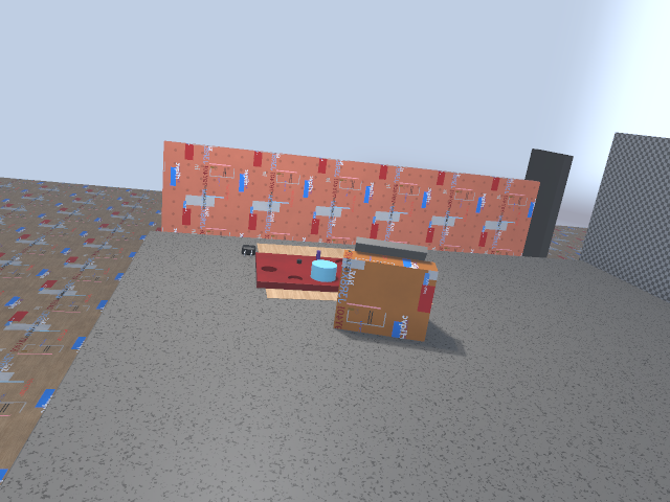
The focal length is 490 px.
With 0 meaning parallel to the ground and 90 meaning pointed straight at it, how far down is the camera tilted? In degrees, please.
17

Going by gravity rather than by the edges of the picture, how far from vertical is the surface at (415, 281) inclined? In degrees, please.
0

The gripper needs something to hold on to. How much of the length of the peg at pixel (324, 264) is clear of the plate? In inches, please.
1.0

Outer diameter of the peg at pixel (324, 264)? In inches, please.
1.8

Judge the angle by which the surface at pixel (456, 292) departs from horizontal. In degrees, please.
0

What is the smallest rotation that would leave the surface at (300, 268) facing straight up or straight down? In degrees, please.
1

